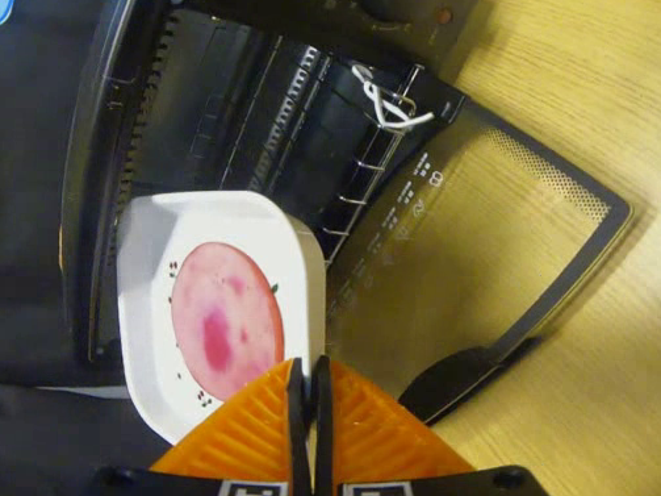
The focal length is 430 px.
Operator: Please compute the straight-line distance between the spot at pixel column 113, row 342 and the white square plastic plate seen at column 153, row 287. (in metres) Just the number.
Robot: 0.093
Operator: Calculate the distance from the spot at pixel column 448, row 15 to the spot at pixel column 108, row 490. (in metres) Just the number.
Robot: 0.258
Operator: Between the spot at pixel column 108, row 490 and the spot at pixel column 113, row 342, which is at greater depth?
Robot: spot at pixel column 113, row 342
